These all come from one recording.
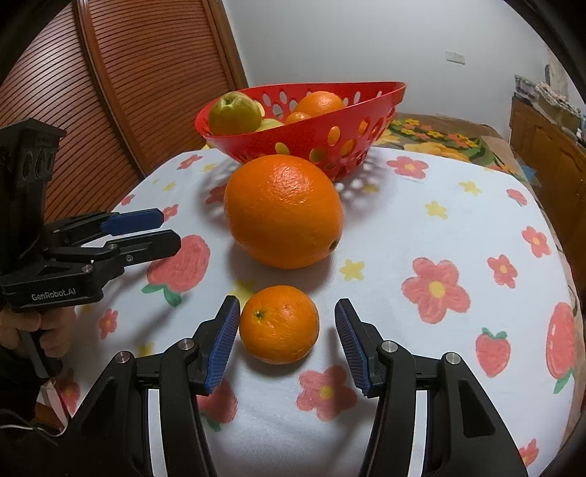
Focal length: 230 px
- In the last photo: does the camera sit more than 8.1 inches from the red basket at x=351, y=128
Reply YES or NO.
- NO
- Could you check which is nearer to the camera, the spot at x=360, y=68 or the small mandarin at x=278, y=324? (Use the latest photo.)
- The small mandarin at x=278, y=324
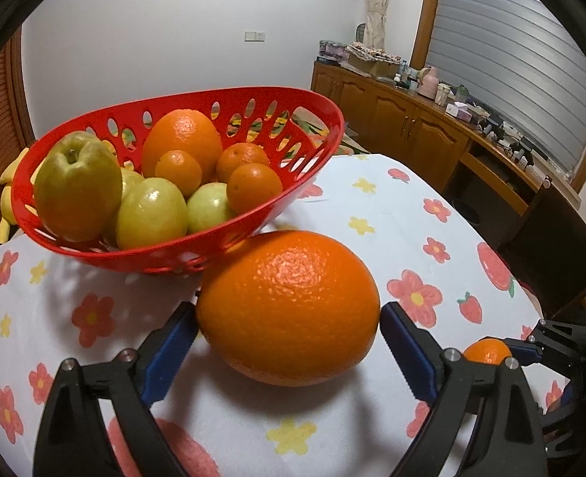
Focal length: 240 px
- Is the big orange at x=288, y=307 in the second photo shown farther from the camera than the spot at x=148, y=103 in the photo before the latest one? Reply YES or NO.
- NO
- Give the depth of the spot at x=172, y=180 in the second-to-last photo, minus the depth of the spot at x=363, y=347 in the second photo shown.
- 10.4 inches
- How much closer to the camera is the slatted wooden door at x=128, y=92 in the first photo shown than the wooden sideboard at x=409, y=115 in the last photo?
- 26.2 inches
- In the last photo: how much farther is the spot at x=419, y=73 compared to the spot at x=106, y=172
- About 44.6 inches
